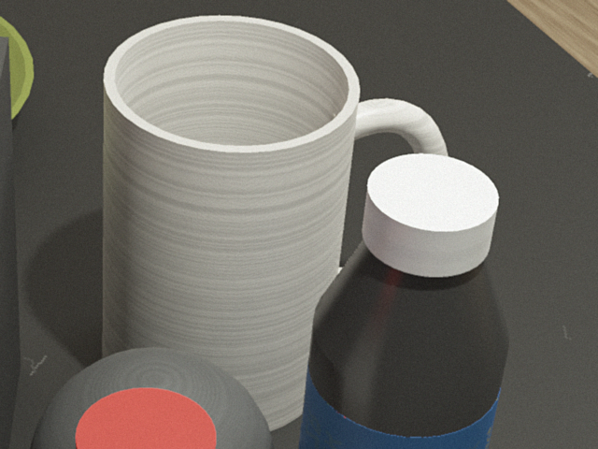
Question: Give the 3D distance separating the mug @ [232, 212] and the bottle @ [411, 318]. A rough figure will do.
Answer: 8 centimetres

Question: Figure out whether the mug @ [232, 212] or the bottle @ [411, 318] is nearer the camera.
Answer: the bottle

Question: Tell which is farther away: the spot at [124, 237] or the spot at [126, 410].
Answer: the spot at [124, 237]

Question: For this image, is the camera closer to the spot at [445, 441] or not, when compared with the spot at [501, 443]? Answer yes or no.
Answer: yes

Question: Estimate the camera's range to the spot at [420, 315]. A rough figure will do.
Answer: 36 centimetres

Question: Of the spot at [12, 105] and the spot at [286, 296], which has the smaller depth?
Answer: the spot at [286, 296]

